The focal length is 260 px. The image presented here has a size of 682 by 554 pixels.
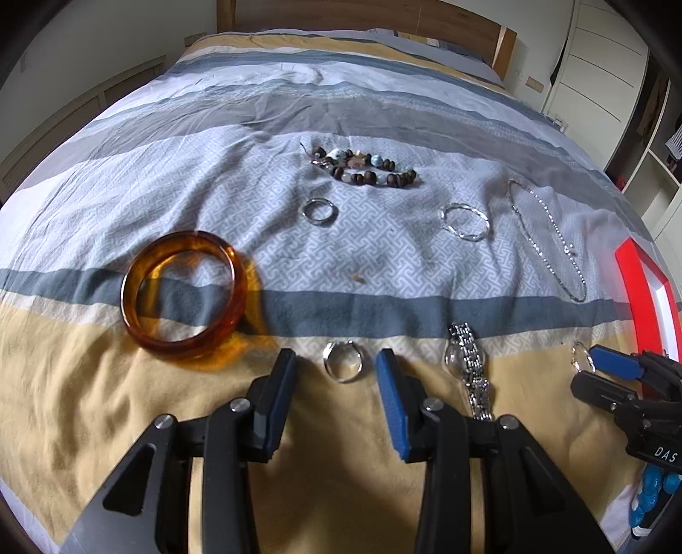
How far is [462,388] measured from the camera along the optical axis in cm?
11.1

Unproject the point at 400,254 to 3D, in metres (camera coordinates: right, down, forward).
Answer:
(0.037, -0.019, 0.150)

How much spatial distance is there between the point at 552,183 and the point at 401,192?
29.2 centimetres

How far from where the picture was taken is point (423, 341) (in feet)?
0.401

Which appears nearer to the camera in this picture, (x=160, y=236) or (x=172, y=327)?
(x=172, y=327)

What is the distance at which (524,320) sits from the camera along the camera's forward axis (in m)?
0.134

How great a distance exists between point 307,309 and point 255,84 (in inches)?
18.15

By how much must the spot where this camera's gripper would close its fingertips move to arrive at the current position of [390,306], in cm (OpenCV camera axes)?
(2.7, -2.5, 0.1)

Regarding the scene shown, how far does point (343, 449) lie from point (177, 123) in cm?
37.3

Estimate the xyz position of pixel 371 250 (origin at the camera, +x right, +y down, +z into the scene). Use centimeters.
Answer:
(2.0, -2.1, 15.0)

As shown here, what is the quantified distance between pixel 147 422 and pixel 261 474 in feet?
0.178

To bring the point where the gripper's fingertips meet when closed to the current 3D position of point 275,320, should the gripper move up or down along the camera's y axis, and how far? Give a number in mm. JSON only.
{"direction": "up", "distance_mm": 19}

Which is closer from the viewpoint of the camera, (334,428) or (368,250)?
(334,428)

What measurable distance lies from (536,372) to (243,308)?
167 millimetres

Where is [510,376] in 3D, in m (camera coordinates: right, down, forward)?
(0.095, 0.049, 0.115)

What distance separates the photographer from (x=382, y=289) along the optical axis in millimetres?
137

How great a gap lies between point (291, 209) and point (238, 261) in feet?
0.172

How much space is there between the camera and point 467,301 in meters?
0.137

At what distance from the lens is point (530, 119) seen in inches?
22.29

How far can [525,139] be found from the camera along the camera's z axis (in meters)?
0.360

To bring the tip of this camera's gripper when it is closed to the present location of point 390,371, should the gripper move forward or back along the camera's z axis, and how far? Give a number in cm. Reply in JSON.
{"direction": "back", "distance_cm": 3.3}

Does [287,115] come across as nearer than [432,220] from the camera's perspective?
No

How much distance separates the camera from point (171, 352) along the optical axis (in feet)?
0.328

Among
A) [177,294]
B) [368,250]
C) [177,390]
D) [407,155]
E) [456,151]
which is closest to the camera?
[177,390]

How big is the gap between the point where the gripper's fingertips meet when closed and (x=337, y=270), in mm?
45

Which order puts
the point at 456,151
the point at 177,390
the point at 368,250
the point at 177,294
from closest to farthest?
the point at 177,390, the point at 177,294, the point at 368,250, the point at 456,151

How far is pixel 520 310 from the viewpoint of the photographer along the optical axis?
0.137 metres
